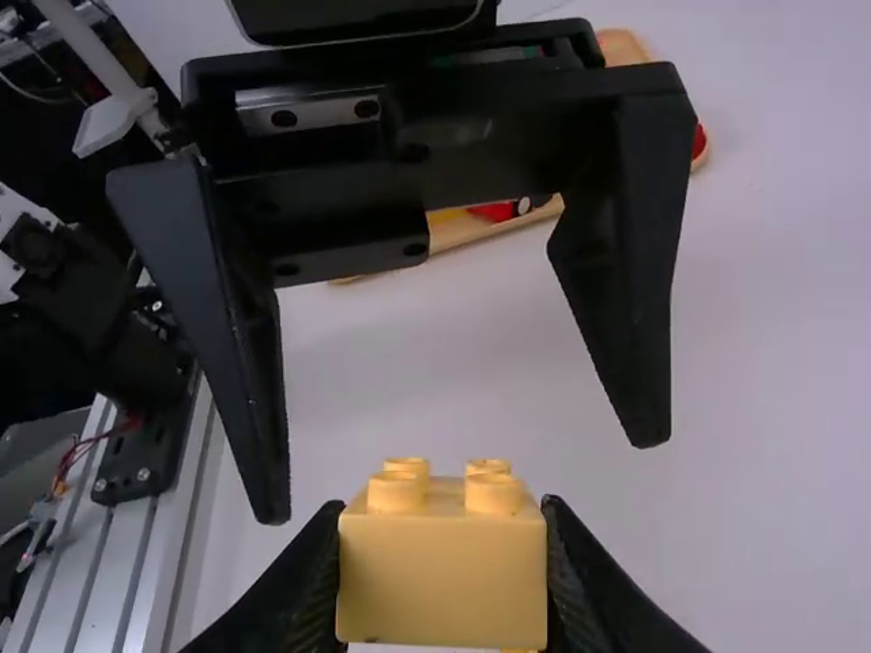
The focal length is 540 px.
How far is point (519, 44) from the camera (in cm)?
12.7
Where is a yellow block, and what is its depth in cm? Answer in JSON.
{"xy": [442, 554], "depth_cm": 7.8}
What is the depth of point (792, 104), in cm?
45.8
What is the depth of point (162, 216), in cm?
10.7
